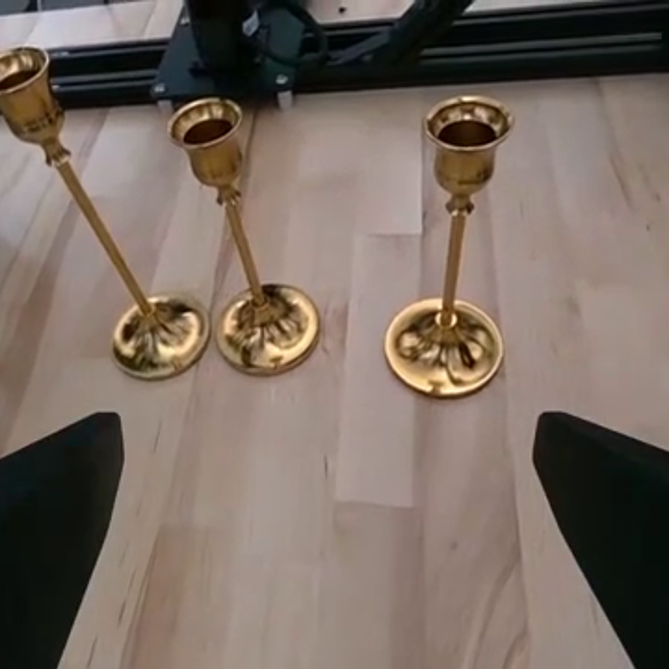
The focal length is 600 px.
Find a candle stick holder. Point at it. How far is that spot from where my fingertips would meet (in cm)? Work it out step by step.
Where the fingertips would meet: pixel (335, 445), depth ~ 11.0 cm
Candle stick holder: pixel (160, 331), depth ~ 38.3 cm
Forward = object depth - fingertip depth = 38.3 - 11.0 = 27.3 cm
Right of the fingertips ~ -8.6 cm
Down from the fingertips ~ -2.4 cm
Straight-line distance = sqrt(forward**2 + right**2 + down**2) = sqrt(27.3**2 + (-8.6)**2 + (-2.4)**2) = 28.7 cm
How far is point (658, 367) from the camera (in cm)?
33.2
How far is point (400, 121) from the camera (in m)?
0.48
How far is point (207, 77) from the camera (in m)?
0.52
